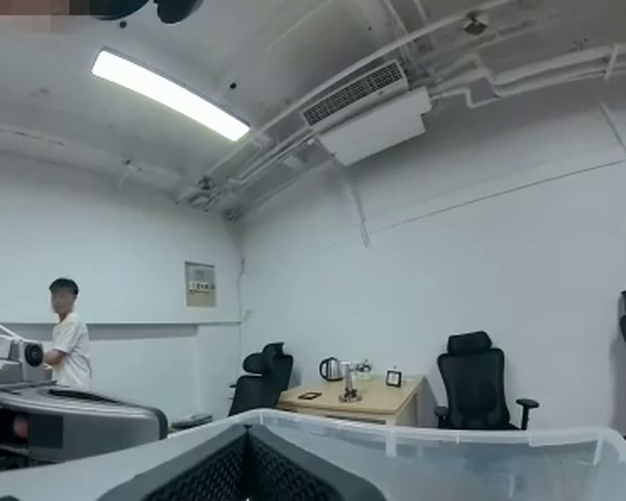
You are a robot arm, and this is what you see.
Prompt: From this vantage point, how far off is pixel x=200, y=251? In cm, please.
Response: About 293.1 cm.

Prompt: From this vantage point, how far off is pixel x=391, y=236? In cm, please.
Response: About 255.0 cm.

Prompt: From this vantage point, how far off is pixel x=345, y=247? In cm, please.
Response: About 276.3 cm.

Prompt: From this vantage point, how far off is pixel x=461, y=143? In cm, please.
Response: About 236.9 cm.

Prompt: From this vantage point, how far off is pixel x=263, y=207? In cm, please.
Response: About 351.0 cm.

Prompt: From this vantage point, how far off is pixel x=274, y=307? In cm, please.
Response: About 305.5 cm.

